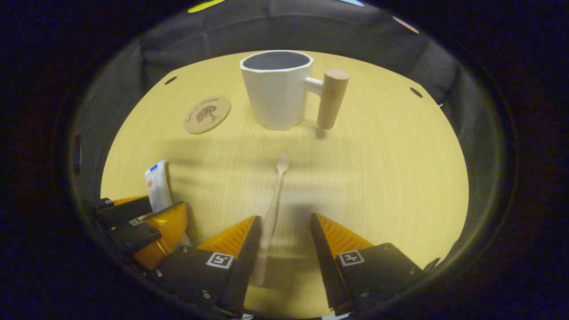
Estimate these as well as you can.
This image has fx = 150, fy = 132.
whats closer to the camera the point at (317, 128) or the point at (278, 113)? point at (278, 113)
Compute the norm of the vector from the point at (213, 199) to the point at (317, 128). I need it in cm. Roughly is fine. 17
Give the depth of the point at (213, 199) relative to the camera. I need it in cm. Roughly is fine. 16
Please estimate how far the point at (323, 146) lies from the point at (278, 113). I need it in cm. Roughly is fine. 7
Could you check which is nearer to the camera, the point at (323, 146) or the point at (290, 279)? point at (290, 279)
